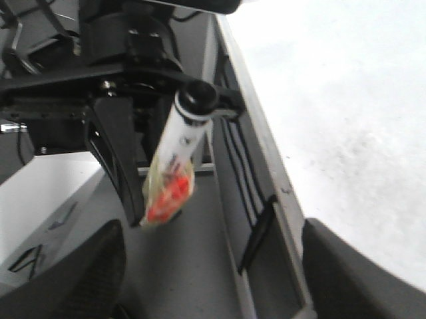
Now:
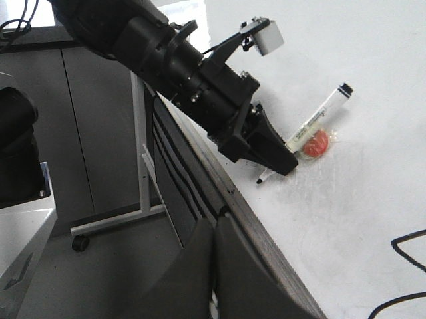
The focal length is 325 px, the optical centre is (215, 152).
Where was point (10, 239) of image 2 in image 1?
[61, 184]
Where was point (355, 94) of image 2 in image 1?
out of view
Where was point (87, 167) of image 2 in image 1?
hidden
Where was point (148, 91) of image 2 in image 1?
[221, 49]
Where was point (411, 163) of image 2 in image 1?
out of view
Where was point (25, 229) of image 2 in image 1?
[76, 178]
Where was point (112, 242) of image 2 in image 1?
hidden
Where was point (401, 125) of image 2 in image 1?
out of view
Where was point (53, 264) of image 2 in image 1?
[107, 197]
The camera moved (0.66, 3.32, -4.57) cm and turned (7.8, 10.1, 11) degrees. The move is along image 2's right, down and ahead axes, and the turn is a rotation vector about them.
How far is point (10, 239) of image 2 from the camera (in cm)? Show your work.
Same point in image 1: (61, 184)
Lens distortion: small
Corrected for the turn = (61, 184) rotated by (-7.8, -10.1, -11) degrees = (-7, 275)
Parallax in y = 275 − 239 = 36 px
Pixels from centre = 275 − 152 = 123 px
Depth = (focal length × move down − pixels from centre × move ahead) / parallax = (325 × 3.32 − 123 × (-4.57)) / 36 = (1079 − (-562.11)) / 36 = 1641.11 / 36 = 45.6 cm
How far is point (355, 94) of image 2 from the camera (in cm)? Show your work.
Same point in image 1: out of view, so can't triangulate
Depth ≈ 34.0 cm
